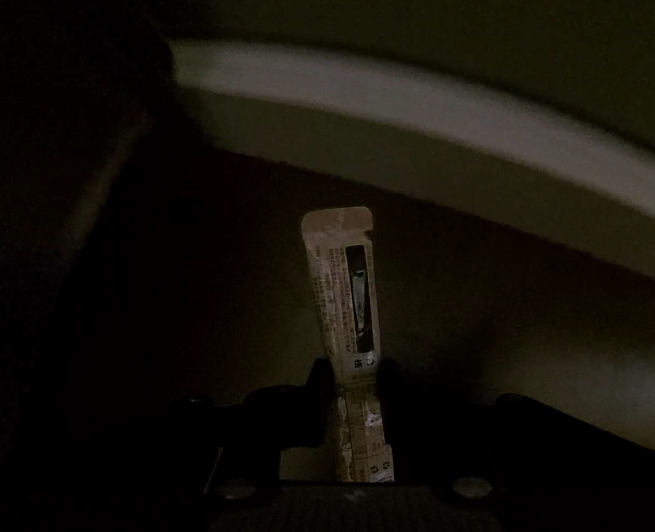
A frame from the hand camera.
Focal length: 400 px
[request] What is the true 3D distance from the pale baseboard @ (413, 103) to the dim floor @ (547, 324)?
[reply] ~263 mm
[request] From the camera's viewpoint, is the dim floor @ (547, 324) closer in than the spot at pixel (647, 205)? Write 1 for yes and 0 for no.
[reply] 0
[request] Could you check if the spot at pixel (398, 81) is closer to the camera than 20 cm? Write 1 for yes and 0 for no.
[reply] 0
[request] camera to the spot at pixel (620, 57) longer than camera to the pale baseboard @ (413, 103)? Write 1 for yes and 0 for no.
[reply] 0
